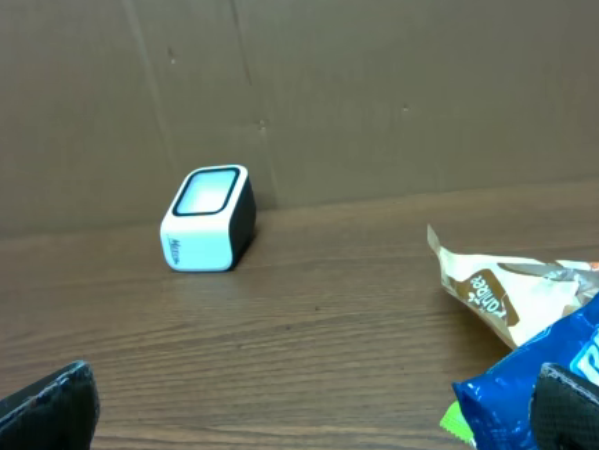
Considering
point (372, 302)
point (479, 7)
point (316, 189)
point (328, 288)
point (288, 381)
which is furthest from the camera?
point (316, 189)

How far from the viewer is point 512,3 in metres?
0.505

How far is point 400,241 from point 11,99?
1.949 ft

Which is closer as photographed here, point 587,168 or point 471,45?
point 471,45

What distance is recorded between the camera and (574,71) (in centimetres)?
52.4

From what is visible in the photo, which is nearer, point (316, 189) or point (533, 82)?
point (533, 82)

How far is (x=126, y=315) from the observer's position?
0.483m

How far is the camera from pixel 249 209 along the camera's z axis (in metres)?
0.571

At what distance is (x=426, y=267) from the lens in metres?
0.455

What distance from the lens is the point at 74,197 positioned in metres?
0.719

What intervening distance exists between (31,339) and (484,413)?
461 mm

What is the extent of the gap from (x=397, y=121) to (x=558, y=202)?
0.719ft

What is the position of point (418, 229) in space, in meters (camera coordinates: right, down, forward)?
(0.142, 0.005, 0.529)

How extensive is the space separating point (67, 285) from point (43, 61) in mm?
317

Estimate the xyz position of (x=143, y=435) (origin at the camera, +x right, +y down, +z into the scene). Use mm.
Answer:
(-114, 154, 331)

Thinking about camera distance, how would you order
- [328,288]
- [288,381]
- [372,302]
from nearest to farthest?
[288,381] → [372,302] → [328,288]

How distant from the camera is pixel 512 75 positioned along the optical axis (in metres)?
0.538

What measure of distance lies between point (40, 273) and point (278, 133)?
1.232 ft

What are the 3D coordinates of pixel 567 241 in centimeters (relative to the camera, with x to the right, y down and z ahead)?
(27.4, 1.7, 44.8)

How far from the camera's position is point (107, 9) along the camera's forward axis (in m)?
0.584

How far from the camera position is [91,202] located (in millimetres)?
718

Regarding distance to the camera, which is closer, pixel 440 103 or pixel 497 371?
pixel 497 371

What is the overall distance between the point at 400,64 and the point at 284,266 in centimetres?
28.9
